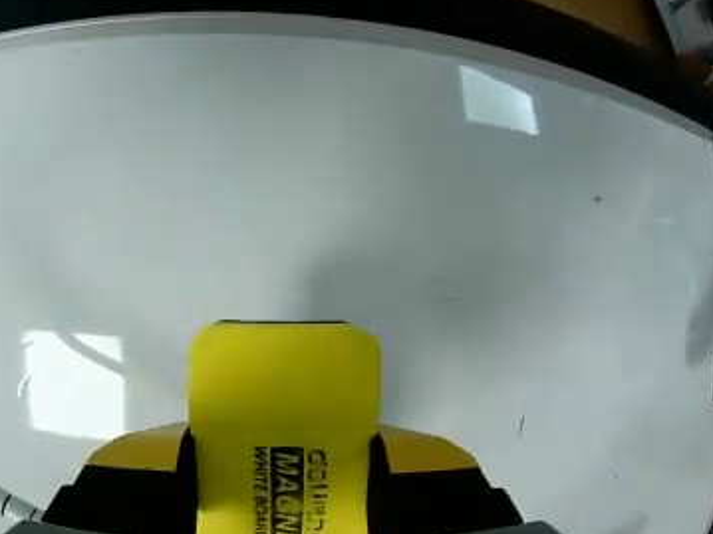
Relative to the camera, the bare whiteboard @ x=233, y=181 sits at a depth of 0.200 meters.
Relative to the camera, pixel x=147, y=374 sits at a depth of 0.184 meters.
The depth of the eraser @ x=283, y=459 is 0.092 meters.
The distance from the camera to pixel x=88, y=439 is 0.173 meters.
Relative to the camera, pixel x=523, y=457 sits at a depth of 0.238 meters.
